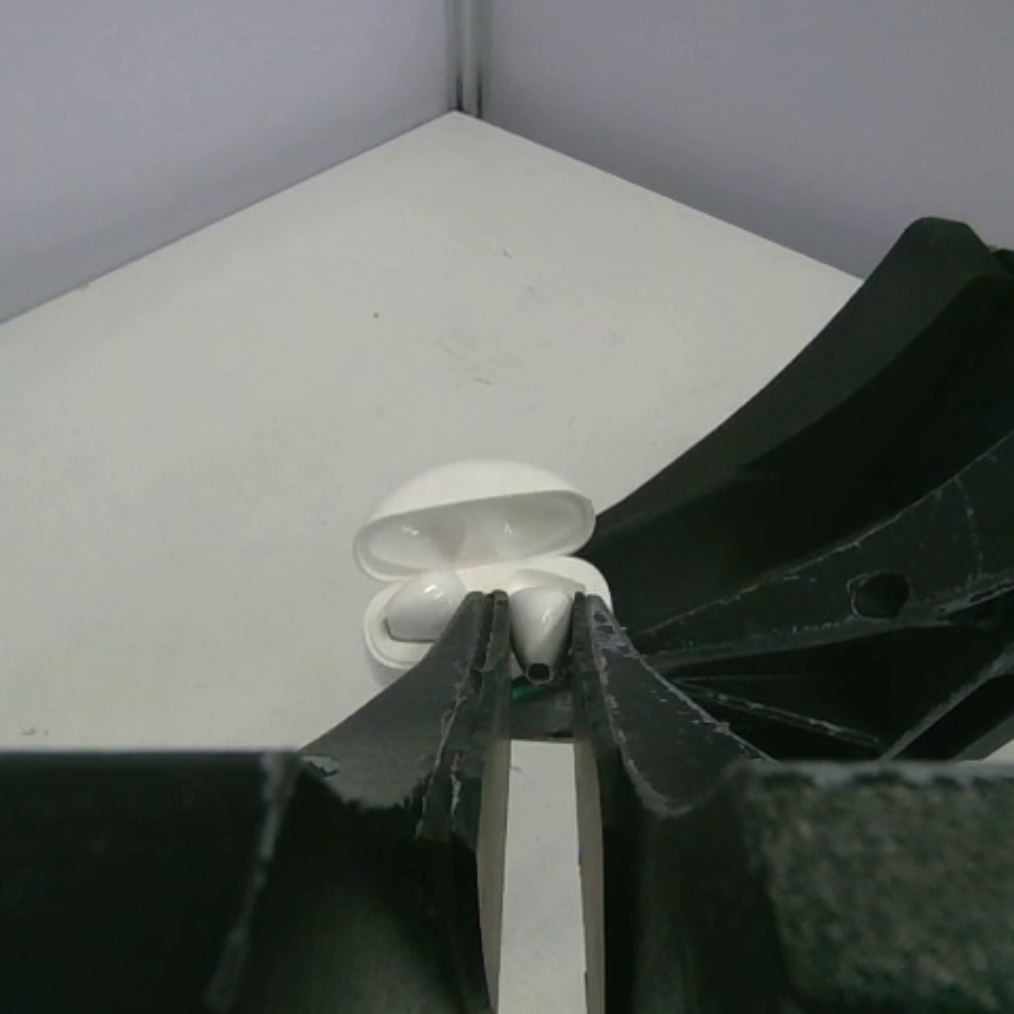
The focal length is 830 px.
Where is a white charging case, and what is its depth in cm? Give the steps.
Location: (501, 522)
Opposite edges: (384, 580), (595, 512)
Apparent size = sqrt((595 - 384)**2 + (580 - 512)**2) = 222 px
Physical size ~ 4.4 cm
Distance from the camera = focal length * physical size / apparent size = 830 * 4.4 / 222 = 16.5 cm
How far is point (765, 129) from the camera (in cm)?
67.5
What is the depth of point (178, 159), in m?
0.629
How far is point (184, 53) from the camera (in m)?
0.594
